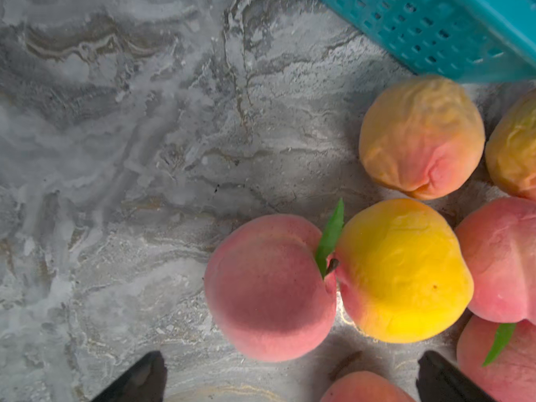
Where would the yellow round toy peach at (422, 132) land, top or bottom, once the image is given a quarter-turn clockwise?
bottom

If air were blown at the yellow round toy peach from the photo's middle outward, which way would the yellow round toy peach be pushed, left or right?
right

